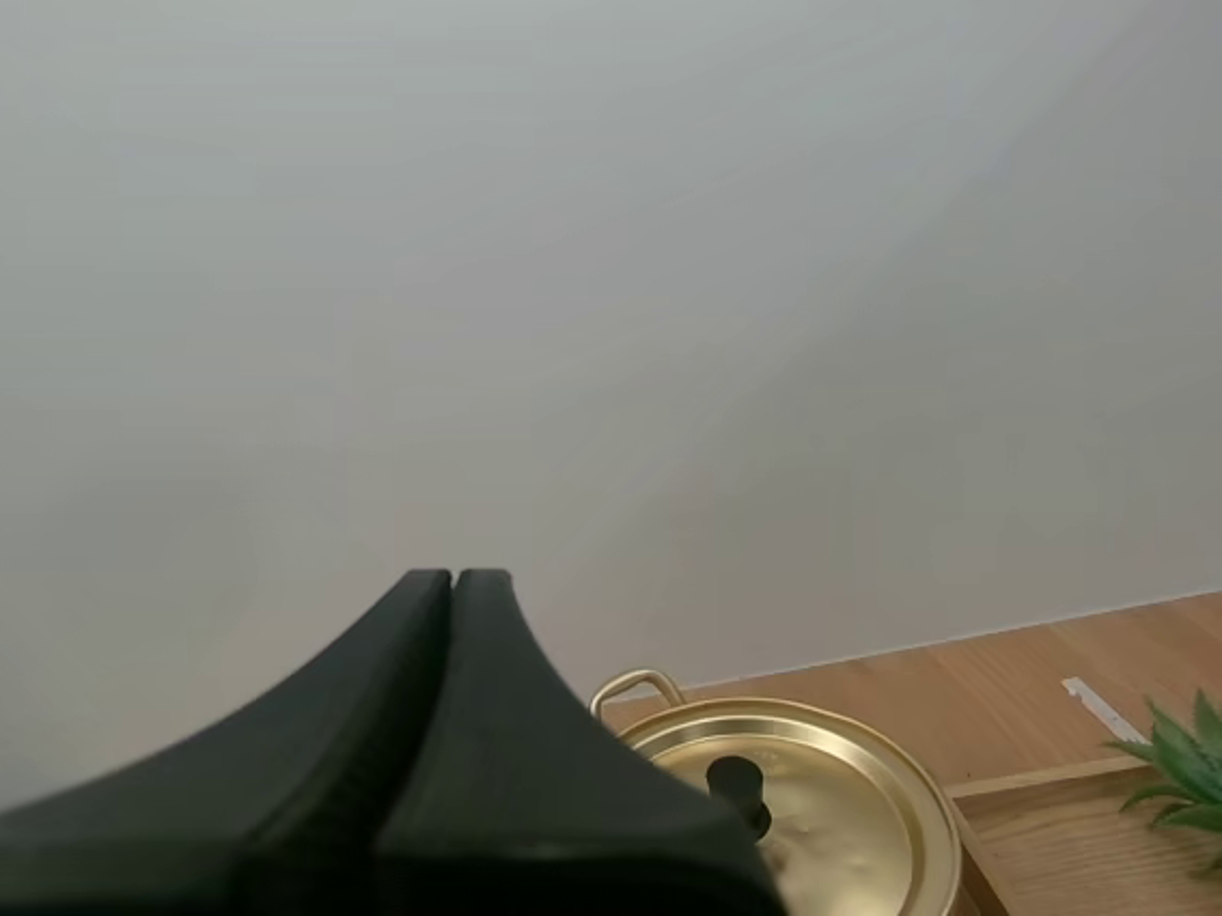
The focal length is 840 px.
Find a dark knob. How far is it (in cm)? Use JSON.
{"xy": [736, 776], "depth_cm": 34.8}
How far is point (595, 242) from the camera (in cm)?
48.0
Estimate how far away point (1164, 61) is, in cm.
46.9
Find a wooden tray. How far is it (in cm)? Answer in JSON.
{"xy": [1052, 850], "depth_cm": 38.8}
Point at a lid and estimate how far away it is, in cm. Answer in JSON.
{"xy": [850, 817], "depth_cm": 35.0}
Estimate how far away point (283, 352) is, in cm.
48.9
